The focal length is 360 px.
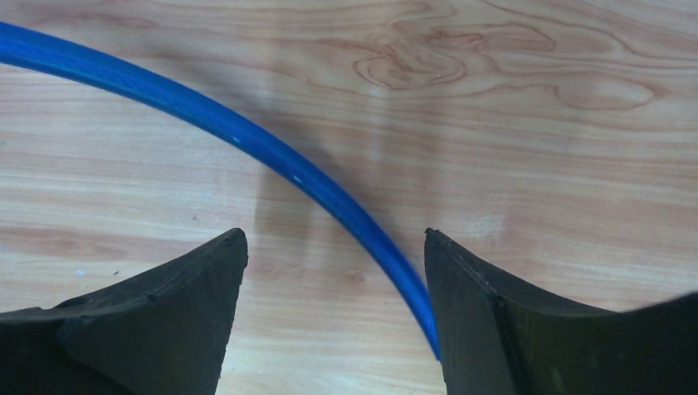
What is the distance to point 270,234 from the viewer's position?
165mm

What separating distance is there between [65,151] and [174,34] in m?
0.070

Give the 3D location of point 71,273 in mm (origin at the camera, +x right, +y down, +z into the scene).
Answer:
(-133, 37, 167)

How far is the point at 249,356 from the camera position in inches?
7.39

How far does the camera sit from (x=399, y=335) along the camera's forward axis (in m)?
0.188

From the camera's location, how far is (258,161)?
0.506 feet

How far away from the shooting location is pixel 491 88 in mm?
149

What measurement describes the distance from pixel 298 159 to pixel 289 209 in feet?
0.084

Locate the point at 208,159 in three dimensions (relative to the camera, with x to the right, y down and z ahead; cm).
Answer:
(-6.1, -1.6, 15.3)

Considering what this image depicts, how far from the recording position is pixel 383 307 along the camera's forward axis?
0.182 meters

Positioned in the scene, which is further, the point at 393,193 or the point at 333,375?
the point at 333,375

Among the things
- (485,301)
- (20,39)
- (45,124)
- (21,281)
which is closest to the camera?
(485,301)

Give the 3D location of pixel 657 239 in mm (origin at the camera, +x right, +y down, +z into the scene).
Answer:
(155, 21, 177)

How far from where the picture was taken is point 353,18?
0.138 m

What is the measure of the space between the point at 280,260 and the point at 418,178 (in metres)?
0.076

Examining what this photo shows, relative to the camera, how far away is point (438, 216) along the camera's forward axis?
16.7 centimetres

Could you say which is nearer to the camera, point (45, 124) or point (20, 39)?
point (20, 39)

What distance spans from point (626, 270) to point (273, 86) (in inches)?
7.74

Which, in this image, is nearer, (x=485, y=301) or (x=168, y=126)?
(x=485, y=301)

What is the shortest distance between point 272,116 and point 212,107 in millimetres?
24

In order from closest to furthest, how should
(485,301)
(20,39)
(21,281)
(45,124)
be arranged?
1. (485,301)
2. (20,39)
3. (45,124)
4. (21,281)

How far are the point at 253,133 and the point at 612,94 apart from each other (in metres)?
0.154

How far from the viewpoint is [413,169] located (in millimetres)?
159
